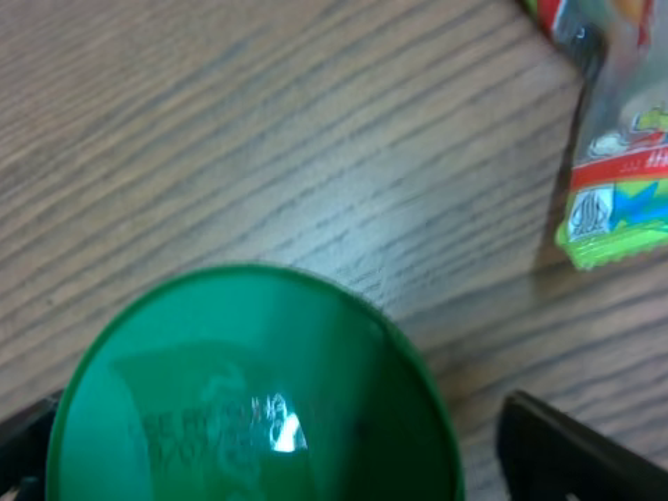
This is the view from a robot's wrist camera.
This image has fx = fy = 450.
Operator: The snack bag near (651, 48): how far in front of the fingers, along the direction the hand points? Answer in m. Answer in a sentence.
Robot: The gripper's remaining advance to be level with the snack bag is 0.045 metres.
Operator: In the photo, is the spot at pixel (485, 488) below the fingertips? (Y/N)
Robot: Y.
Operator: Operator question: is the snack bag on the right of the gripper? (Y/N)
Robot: Y
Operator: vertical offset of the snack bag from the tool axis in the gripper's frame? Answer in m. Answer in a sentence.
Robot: The up/down move of the end effector in its own frame that lines it up with the snack bag is 0.070 metres up.
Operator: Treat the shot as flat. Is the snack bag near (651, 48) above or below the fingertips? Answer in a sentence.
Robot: The snack bag near (651, 48) appears above the fingertips in the shot.
